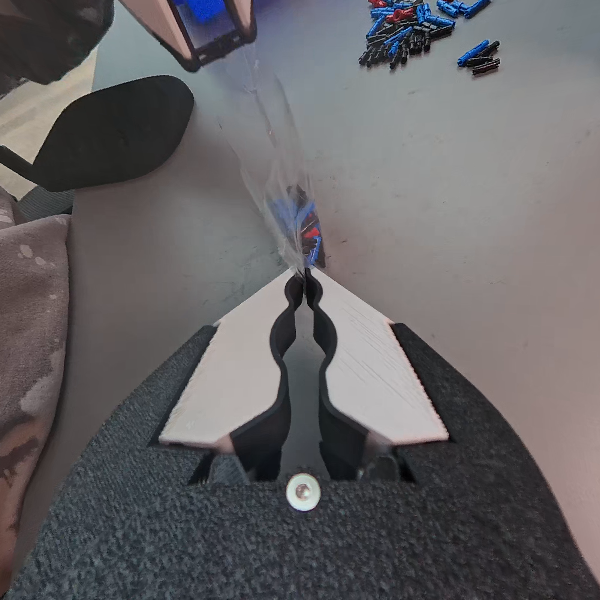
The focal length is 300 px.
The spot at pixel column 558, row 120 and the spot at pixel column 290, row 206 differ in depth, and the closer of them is the spot at pixel column 290, row 206.
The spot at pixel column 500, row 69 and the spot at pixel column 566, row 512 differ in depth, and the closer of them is the spot at pixel column 566, row 512.
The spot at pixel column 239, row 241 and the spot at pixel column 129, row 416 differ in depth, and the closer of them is the spot at pixel column 129, row 416.
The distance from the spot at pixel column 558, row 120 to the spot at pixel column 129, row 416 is 259 mm.
